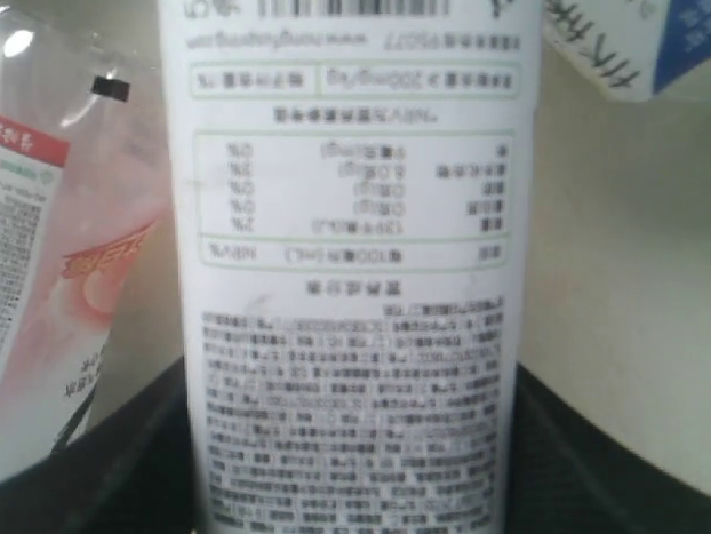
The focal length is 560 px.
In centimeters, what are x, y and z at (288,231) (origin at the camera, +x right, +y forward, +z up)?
(-0.9, 7.6, 0.5)

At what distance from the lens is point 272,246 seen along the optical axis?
3.04 inches

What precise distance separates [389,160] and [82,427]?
172 mm

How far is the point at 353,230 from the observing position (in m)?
0.076

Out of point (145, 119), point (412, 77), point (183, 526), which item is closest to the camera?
point (412, 77)

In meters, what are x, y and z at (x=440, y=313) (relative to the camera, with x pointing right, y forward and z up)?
(0.012, 0.079, -0.007)

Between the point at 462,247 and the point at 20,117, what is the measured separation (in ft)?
0.372

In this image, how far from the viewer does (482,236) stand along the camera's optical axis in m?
0.079

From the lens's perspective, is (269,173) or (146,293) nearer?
(269,173)

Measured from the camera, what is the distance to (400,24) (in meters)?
0.070

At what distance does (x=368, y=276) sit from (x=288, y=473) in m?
0.032

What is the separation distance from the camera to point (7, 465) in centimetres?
17.4

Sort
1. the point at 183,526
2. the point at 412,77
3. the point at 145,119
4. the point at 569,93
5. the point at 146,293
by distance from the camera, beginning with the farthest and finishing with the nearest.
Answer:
the point at 146,293 → the point at 569,93 → the point at 145,119 → the point at 183,526 → the point at 412,77

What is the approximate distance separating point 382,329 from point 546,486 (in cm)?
3.5

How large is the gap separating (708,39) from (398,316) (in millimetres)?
87

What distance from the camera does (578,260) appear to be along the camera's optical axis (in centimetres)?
17.9

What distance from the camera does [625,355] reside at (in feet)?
0.602

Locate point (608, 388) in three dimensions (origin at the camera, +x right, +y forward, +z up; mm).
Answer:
(82, 187, -39)

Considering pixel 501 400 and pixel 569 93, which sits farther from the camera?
pixel 569 93

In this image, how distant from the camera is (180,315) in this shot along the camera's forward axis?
0.695ft

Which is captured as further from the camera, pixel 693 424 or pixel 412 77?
pixel 693 424

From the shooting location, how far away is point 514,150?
0.079 meters
